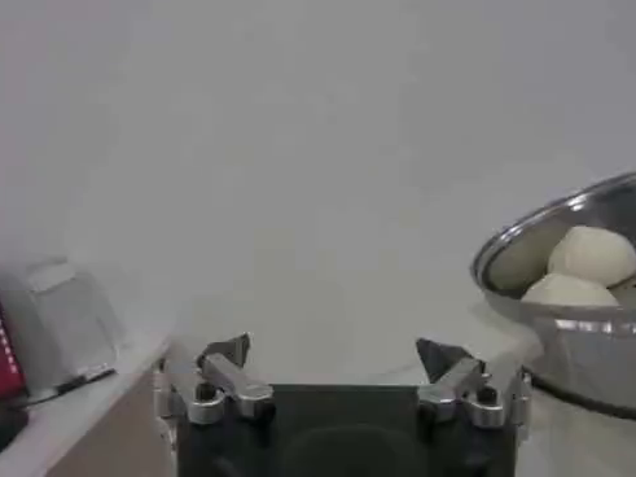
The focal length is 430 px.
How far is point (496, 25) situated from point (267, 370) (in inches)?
25.53

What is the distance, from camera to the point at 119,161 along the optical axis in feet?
2.329

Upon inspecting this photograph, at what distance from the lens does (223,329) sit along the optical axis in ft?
2.457

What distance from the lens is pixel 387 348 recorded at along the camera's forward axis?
71.9 cm

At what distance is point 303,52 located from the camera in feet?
2.095

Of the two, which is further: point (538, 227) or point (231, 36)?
point (231, 36)

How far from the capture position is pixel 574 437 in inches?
11.67

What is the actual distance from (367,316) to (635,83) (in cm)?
50.6

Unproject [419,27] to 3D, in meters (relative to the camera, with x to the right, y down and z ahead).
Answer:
(0.144, -0.301, 0.610)

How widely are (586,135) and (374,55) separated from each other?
32.2 cm

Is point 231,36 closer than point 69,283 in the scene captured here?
Yes

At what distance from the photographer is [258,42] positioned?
643 mm

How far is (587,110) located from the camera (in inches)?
23.63

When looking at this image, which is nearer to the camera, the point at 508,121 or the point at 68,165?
the point at 508,121

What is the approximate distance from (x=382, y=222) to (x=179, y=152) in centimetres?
34.9

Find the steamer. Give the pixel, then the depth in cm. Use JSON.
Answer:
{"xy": [627, 324], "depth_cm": 22.7}

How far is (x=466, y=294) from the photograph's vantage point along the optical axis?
2.245 feet

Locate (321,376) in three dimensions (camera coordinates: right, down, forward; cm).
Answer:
(0.7, 24.1, 74.5)
